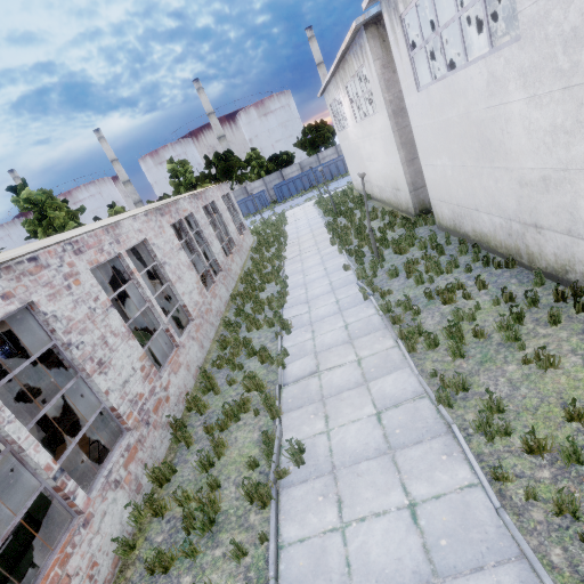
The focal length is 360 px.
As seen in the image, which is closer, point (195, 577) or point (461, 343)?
point (195, 577)

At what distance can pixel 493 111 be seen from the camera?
826 cm

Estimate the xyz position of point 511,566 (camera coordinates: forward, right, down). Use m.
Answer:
(3.70, 2.41, 3.00)

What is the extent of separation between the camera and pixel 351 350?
9054 millimetres

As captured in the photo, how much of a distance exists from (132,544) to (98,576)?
2.09 feet

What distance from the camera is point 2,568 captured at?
17.9 ft

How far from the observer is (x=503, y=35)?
12.5 m

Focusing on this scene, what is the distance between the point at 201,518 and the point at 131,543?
143cm

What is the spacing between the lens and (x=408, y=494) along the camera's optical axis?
4.95m

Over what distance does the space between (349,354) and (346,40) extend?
47.3ft

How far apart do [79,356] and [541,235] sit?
10026 millimetres

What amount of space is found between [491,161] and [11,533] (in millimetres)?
12232

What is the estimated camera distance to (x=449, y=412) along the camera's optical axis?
600 centimetres

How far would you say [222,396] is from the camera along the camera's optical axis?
31.6ft

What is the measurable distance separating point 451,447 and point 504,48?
24.5ft

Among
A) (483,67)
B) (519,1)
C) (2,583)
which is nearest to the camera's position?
(2,583)

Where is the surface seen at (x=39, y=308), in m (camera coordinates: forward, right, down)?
(6.70, -4.51, 0.32)

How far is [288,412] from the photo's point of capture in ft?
25.7

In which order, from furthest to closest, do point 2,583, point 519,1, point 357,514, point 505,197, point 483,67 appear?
point 505,197 > point 483,67 > point 519,1 > point 2,583 > point 357,514

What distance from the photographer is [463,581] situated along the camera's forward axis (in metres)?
3.76

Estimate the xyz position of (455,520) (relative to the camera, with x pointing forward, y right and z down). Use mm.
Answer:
(4371, 2086, 2910)

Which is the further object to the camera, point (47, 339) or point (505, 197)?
point (505, 197)

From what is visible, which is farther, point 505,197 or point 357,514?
point 505,197
